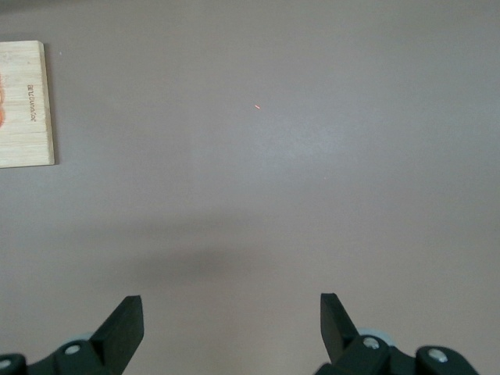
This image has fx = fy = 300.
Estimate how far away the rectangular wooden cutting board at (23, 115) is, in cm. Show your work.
True size ≈ 24.0 cm
Edge pixels: (19, 41), (27, 166)
Size in pixels = √((27 - 19)² + (166 - 41)²) = 125 px
Depth = focal length · true size / size in pixels = 300 · 24.0 / 125 = 57.6 cm
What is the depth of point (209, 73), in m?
0.594
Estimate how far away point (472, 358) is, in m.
0.626
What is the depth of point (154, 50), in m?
0.592
